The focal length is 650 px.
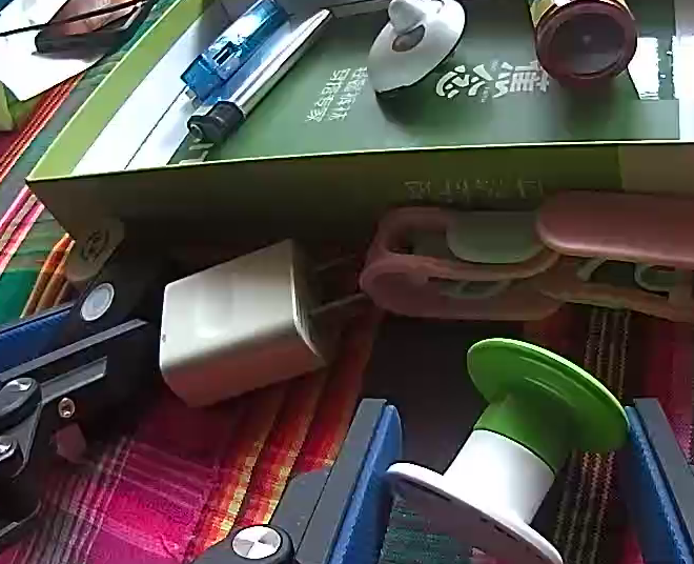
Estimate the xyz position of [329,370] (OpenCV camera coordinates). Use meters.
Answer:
(-0.005, 0.022, 0.162)

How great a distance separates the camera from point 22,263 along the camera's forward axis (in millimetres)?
264

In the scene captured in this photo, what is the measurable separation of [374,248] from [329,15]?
0.16 m

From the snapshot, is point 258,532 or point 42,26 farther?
point 42,26

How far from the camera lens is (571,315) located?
142 millimetres

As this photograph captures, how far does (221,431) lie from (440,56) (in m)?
0.13

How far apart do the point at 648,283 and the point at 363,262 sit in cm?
7.2

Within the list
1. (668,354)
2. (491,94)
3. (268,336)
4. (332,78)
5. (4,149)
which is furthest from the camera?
(4,149)

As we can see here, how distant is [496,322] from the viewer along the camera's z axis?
15.0cm

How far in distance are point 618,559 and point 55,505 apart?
0.15 m

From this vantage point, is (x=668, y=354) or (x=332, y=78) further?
(x=332, y=78)

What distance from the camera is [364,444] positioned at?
0.11m

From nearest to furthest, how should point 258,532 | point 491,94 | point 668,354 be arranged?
point 258,532 → point 668,354 → point 491,94

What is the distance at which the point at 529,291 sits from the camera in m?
0.14

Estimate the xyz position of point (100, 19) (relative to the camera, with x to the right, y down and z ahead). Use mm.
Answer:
(-177, -171, 395)

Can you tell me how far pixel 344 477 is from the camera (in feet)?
0.32

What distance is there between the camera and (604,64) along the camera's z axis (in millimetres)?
178

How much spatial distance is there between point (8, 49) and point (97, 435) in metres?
0.30

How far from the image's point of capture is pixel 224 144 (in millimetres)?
244

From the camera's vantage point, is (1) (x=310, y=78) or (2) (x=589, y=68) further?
(1) (x=310, y=78)

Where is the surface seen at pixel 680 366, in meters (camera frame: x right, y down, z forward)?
(0.070, 0.019, 0.124)

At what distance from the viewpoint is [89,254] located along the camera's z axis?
0.21 metres

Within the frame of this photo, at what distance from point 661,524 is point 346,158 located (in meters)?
0.11
